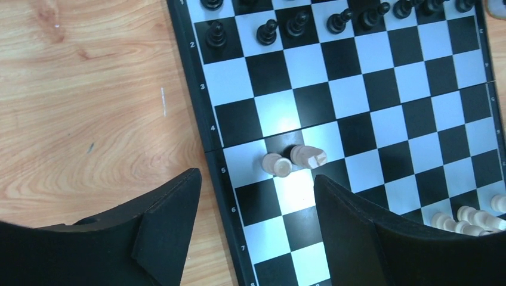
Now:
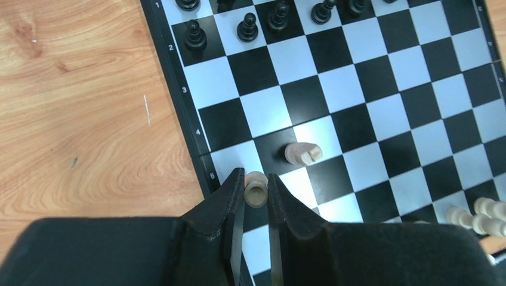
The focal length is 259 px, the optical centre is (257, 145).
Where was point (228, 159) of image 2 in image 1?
[239, 156]
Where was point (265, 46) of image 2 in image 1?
[282, 51]
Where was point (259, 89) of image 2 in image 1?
[273, 91]
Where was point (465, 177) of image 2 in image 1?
[452, 186]
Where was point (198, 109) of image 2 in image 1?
[215, 106]
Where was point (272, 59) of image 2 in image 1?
[287, 64]
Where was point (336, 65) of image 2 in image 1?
[345, 74]
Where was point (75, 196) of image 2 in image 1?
[89, 180]
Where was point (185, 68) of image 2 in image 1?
[204, 65]
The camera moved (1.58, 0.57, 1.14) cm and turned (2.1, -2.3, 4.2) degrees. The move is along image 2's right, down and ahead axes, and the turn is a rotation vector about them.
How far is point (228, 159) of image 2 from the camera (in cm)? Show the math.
Match in image 1: (239, 156)
Lens distortion: small
With the camera's turn undone = (239, 156) rotated by (-2.1, 2.3, -4.2) degrees = (251, 166)
Parallax in x = 251 - 228 = 23 px
Pixels from centre = 251 - 257 = -6 px
Depth = (focal length * move right - pixels from centre * move ahead) / parallax = (259 * 1.58 - (-6) * 1.14) / 23 = (409.22 - (-6.84)) / 23 = 416.06 / 23 = 18.1 cm
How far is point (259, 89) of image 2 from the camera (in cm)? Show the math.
Match in image 1: (273, 91)
Lens distortion: small
With the camera's turn undone = (273, 91) rotated by (-2.1, 2.3, -4.2) degrees = (280, 99)
Parallax in x = 280 - 259 = 21 px
Pixels from centre = 280 - 257 = 23 px
Depth = (focal length * move right - pixels from centre * move ahead) / parallax = (259 * 1.58 - 23 * 1.14) / 21 = (409.22 - 26.22) / 21 = 383 / 21 = 18.2 cm
